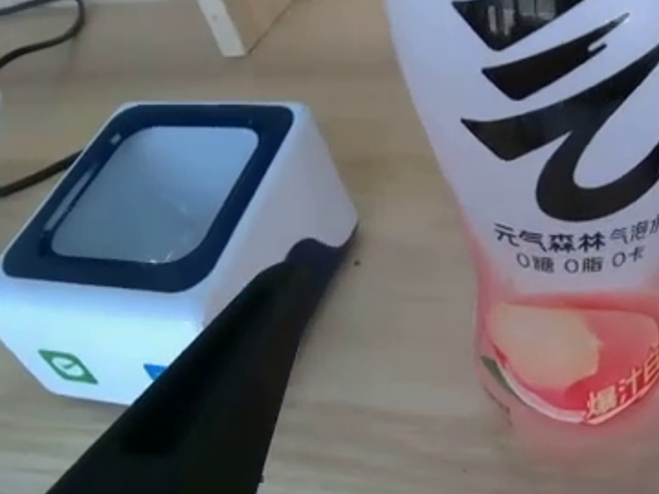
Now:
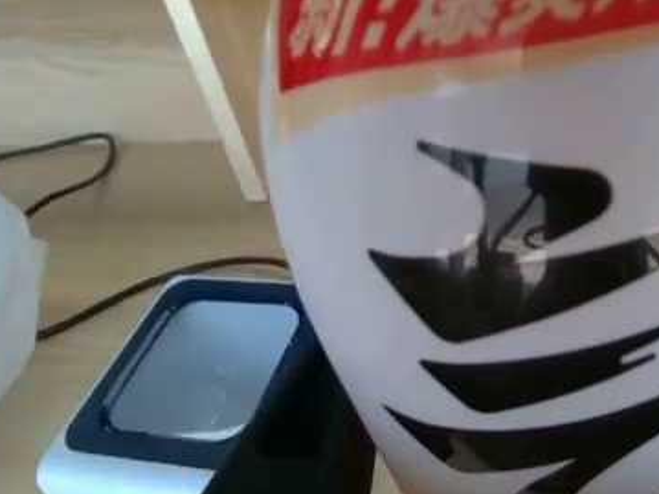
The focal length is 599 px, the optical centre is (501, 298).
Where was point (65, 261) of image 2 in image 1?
[32, 122]
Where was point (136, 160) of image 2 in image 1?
[108, 21]
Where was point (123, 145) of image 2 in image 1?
[94, 6]
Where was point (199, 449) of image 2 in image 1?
[147, 271]
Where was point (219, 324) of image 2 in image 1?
[172, 151]
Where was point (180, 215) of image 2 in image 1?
[153, 72]
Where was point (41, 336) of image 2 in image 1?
[1, 193]
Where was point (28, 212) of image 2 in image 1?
out of view
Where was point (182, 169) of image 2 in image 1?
[156, 27]
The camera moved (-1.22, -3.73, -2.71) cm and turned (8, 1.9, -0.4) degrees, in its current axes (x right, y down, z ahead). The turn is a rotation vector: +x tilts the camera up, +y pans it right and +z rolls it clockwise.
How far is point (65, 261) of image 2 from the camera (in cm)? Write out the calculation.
Match in image 1: (32, 122)
Lens distortion: small
With the camera's turn undone = (32, 122) rotated by (-8, -1.9, 0.4) degrees = (15, 203)
Disparity in y = 203 − 261 = -58 px
Pixels from centre = 203 − 298 = -95 px
Depth = (focal length × move down − pixels from centre × move ahead) / disparity = (599 × (-3.73) − (-95) × (-2.71)) / (-58) = (-2234.27 − 257.45) / (-58) = -2491.72 / (-58) = 43.0 cm
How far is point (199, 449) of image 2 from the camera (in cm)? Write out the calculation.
Match in image 1: (147, 271)
Lens distortion: small
With the camera's turn undone = (147, 271) rotated by (-8, -1.9, 0.4) degrees = (118, 353)
Disparity in y = 353 − 449 = -96 px
Pixels from centre = 353 − 298 = 55 px
Depth = (focal length × move down − pixels from centre × move ahead) / disparity = (599 × (-3.73) − 55 × (-2.71)) / (-96) = (-2234.27 − (-149.05)) / (-96) = -2085.22 / (-96) = 21.7 cm
